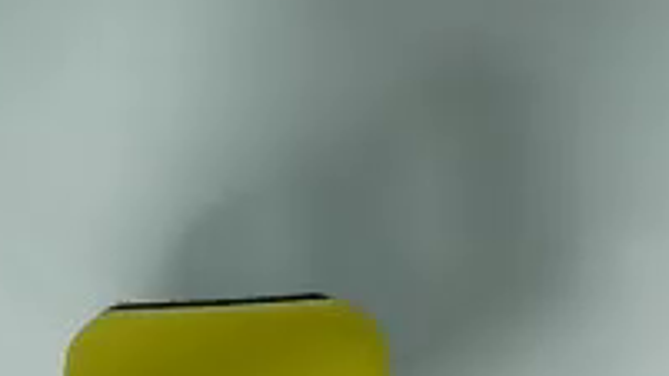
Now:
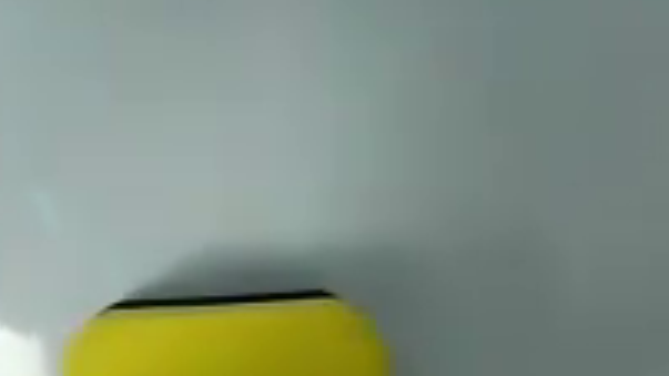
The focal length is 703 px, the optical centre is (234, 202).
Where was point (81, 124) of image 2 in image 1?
[646, 105]
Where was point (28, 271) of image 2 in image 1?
[651, 215]
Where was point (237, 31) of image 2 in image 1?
out of view
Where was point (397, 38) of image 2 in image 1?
out of view
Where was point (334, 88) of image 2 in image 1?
out of view
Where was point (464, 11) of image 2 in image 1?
out of view
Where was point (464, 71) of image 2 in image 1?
out of view
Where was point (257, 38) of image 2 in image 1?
out of view
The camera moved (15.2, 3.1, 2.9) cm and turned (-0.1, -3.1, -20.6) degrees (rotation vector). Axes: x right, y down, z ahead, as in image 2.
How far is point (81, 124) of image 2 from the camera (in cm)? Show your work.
Same point in image 1: (646, 105)
Lens distortion: too large to triangulate
Estimated depth ≈ 13.2 cm
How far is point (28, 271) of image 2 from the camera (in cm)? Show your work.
Same point in image 1: (651, 215)
Lens distortion: too large to triangulate
Estimated depth ≈ 13.1 cm
